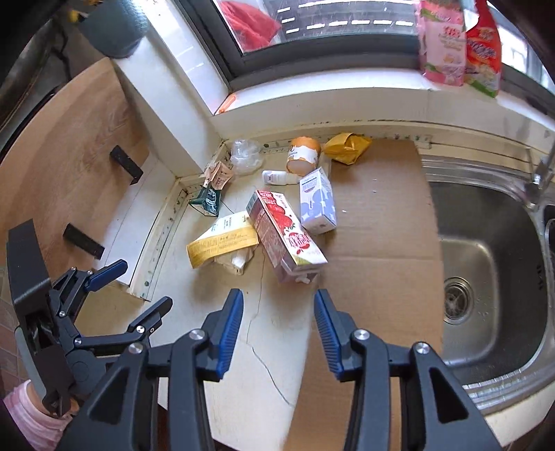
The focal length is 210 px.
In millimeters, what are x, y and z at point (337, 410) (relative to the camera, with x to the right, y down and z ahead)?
(66, 194, 174)

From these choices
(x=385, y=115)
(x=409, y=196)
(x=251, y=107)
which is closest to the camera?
(x=409, y=196)

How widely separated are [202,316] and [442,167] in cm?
48.1

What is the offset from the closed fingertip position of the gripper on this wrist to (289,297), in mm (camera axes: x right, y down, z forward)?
(13, 41, 140)

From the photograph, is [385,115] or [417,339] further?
[385,115]

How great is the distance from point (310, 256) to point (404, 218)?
14.6 cm

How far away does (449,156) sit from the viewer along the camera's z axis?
0.278 m

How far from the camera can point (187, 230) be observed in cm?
40.0

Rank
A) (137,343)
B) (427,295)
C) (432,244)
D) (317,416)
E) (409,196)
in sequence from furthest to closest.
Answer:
(409,196) > (432,244) > (427,295) > (317,416) > (137,343)

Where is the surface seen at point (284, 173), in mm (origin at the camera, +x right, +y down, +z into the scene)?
(11, -111, 350)

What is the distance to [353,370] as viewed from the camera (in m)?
0.061

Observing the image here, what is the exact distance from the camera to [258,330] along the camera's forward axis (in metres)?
0.261

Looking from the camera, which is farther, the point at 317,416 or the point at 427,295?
the point at 427,295

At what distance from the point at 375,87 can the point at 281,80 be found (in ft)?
0.692

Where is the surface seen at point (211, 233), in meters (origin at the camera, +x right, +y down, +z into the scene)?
(-0.100, -0.007, 0.308)

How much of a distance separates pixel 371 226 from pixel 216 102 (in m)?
0.407

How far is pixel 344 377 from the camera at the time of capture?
0.062m

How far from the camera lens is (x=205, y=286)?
0.322 m

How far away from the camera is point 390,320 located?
20.5 cm

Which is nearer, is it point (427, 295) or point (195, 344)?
point (195, 344)

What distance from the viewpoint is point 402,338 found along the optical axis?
19.0 cm

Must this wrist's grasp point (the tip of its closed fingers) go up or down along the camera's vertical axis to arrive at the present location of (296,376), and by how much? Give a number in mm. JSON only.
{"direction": "down", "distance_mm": 130}

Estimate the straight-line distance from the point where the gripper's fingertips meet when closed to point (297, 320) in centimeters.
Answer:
14.1

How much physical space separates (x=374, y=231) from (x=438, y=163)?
205mm

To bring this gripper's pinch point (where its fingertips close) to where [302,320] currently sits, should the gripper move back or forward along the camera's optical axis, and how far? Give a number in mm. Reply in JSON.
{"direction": "forward", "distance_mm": 120}

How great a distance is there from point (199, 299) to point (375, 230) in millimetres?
283

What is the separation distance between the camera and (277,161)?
0.406m
